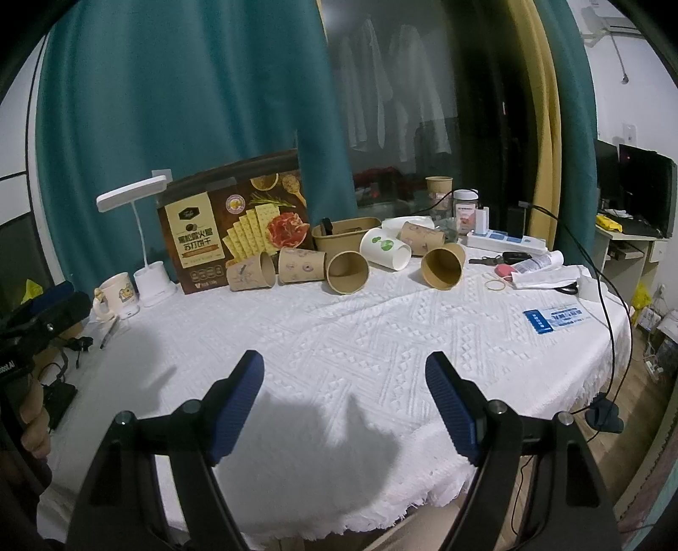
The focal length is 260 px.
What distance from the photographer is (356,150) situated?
1.02 meters

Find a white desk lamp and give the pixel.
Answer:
(154, 288)

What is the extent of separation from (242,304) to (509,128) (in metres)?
1.15

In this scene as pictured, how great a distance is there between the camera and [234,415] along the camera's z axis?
7.7cm

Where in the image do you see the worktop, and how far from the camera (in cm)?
(339, 339), 34.4 cm

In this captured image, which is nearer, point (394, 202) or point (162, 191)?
point (162, 191)

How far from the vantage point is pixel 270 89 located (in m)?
0.47

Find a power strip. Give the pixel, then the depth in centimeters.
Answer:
(509, 242), 47.3 centimeters

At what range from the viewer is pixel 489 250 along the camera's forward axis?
0.51 m

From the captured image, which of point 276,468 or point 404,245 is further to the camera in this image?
point 404,245

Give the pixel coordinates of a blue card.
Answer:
(555, 318)

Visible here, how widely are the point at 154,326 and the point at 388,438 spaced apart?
476 mm

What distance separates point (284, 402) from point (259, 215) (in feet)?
1.25

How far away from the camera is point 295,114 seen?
50.8 centimetres

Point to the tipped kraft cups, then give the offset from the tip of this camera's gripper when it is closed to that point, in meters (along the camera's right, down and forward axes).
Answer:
[348, 271], offset (0.008, -0.058, 0.332)

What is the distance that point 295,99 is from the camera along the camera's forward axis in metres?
0.48

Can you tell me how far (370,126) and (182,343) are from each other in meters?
1.12

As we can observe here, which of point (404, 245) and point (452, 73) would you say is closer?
point (404, 245)

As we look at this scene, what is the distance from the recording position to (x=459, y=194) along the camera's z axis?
0.57 m

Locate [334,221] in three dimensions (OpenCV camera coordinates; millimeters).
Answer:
(-22, -163, 661)

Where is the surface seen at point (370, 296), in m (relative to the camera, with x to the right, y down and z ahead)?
(0.045, 0.022, 0.428)

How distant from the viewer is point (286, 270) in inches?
18.84

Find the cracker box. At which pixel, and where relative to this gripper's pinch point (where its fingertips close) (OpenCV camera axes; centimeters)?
(237, 231), offset (-22.4, -14.7, 37.8)
